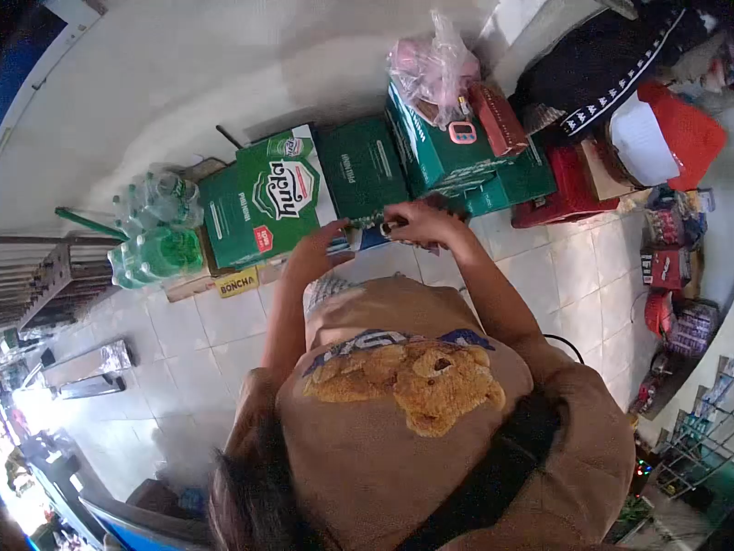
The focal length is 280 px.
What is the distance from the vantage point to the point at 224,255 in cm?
97.0

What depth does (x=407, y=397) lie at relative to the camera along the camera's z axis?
0.195 m

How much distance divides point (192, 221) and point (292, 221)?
432 millimetres

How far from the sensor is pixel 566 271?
135.1cm

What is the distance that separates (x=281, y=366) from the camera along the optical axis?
38.6cm

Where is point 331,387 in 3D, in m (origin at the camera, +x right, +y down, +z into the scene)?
(-0.030, 0.091, 0.214)

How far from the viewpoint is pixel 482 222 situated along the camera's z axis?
141.6 cm

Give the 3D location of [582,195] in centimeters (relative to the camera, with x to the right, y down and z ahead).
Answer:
(74.1, -28.3, 73.0)

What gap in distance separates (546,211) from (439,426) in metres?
1.014

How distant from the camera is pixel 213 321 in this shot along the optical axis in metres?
1.330

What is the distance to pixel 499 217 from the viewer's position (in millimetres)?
1405

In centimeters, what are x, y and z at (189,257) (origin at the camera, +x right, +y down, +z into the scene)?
(-65.2, -6.8, 87.9)

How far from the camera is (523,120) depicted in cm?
75.2

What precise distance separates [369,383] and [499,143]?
0.644 meters

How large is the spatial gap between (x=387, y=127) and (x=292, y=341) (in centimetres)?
78.0

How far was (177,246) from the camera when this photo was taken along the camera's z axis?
797 mm
